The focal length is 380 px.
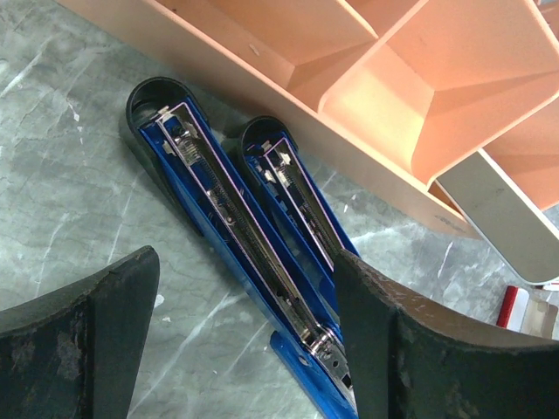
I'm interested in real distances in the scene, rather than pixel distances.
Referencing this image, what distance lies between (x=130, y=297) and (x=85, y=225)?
0.05m

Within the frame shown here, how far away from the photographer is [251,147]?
0.16m

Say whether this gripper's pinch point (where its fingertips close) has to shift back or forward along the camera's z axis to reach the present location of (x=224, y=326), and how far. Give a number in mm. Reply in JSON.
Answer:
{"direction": "forward", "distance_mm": 37}

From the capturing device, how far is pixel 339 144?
0.561 feet

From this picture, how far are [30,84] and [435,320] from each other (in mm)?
149

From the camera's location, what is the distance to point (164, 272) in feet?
0.54

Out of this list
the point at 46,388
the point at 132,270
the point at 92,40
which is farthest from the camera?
the point at 92,40

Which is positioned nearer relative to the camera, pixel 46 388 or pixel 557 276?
pixel 46 388

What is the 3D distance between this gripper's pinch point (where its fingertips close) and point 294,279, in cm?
3.9

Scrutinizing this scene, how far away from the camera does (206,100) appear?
0.548 feet

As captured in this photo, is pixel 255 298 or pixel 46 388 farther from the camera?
pixel 255 298

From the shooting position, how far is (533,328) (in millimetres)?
358

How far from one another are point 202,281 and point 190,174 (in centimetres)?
5.6

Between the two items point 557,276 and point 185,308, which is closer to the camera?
point 185,308

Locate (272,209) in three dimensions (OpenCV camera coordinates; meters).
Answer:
(-0.003, 0.000, 0.174)

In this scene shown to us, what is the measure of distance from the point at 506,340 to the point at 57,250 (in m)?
0.15

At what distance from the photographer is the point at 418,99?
0.21 m

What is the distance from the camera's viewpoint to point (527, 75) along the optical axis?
0.17 metres

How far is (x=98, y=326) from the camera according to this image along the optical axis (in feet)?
0.30

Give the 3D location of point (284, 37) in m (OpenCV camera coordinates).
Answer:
(0.002, -0.071, 0.156)

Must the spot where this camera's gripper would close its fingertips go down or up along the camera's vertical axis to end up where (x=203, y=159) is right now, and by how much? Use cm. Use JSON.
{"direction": "up", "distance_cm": 3.8}

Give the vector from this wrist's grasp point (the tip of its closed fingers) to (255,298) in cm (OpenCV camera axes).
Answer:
(0.3, 2.2, 2.4)

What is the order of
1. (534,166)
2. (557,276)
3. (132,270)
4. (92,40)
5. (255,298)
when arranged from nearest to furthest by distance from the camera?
1. (132,270)
2. (92,40)
3. (255,298)
4. (557,276)
5. (534,166)

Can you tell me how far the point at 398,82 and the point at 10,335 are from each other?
0.635 ft

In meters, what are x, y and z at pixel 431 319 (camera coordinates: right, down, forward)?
(0.033, 0.024, 0.082)

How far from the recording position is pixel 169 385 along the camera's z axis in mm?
173

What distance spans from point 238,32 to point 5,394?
0.15m
